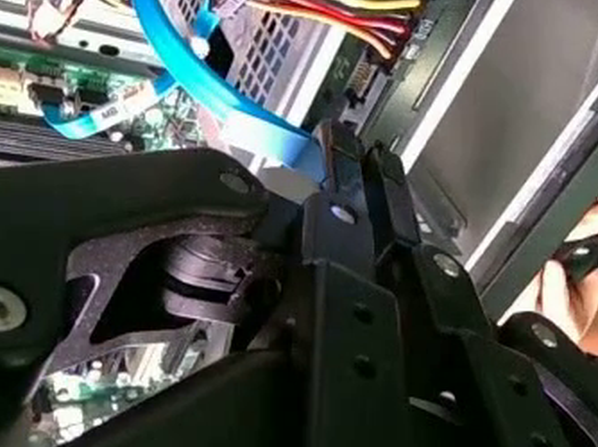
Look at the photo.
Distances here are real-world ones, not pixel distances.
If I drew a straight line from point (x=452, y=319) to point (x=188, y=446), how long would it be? Just about 5.3 cm.
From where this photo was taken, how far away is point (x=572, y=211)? It's 23.2 cm away.
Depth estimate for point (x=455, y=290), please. The camera is 11.9 cm from point (x=455, y=290).
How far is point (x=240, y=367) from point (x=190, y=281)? Looks like 2.7 cm.
